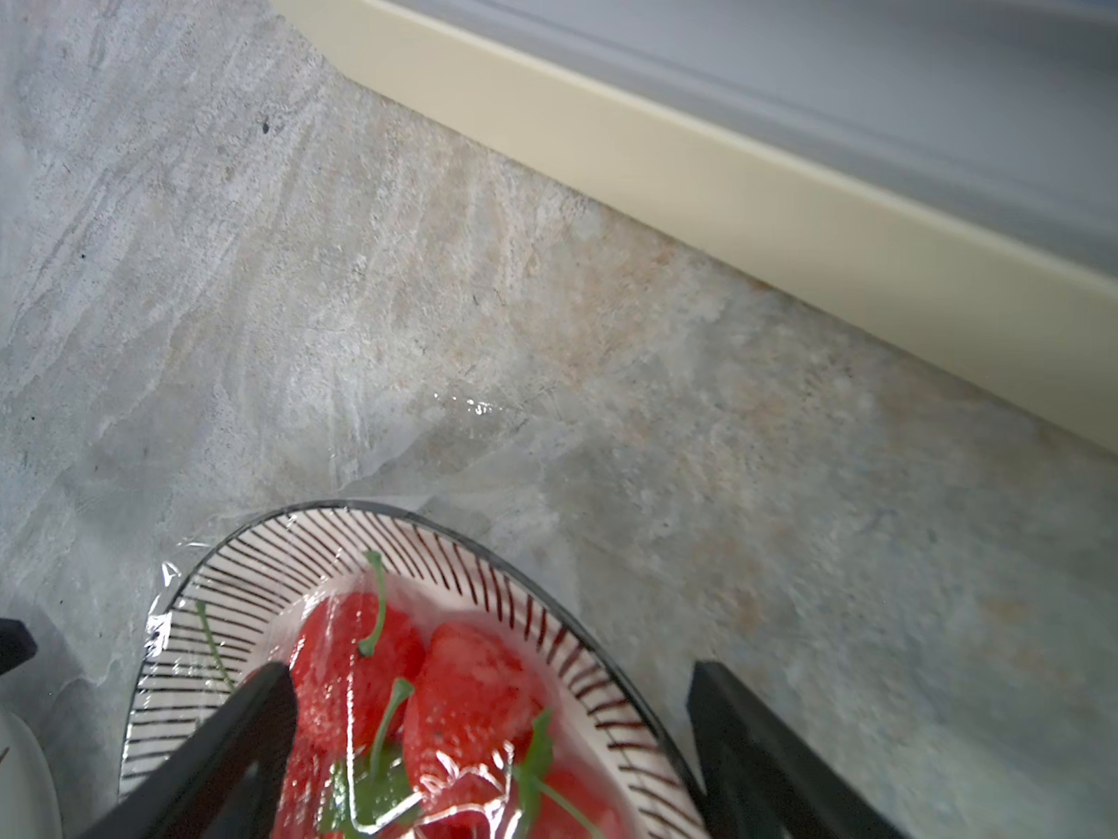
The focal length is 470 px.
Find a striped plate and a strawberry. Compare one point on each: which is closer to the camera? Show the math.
Striped plate: pixel (289, 557), depth ≈ 15.4 cm
Strawberry: pixel (476, 703), depth ≈ 11.8 cm
Comparison: 11.8 < 15.4
Closer: strawberry
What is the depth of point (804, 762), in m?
0.066
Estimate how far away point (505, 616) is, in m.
0.124
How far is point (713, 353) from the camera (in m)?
0.133
